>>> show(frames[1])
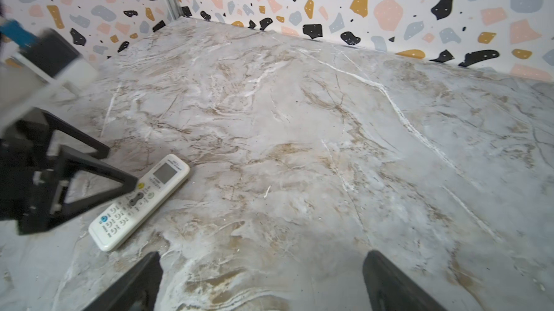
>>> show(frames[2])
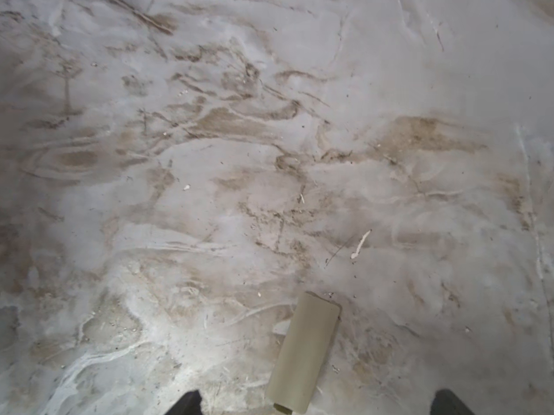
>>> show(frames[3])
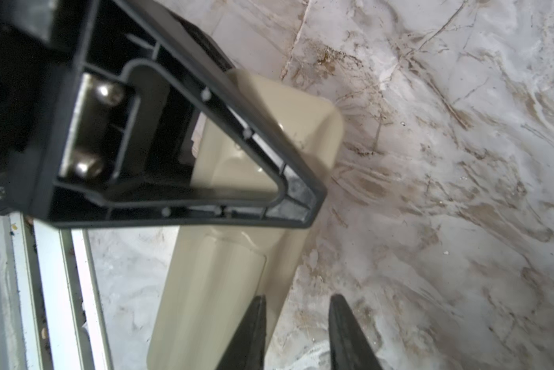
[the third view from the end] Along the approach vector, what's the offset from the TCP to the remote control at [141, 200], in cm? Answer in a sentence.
The remaining forward travel before the fingers are even with the remote control at [141, 200] is 15.4 cm.
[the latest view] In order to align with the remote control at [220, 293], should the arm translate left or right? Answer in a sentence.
Relative to the end effector, the remote control at [220, 293] falls on the left.
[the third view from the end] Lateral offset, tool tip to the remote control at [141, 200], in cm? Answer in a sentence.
The TCP must translate sideways to align with the remote control at [141, 200], by 15.8 cm to the left.
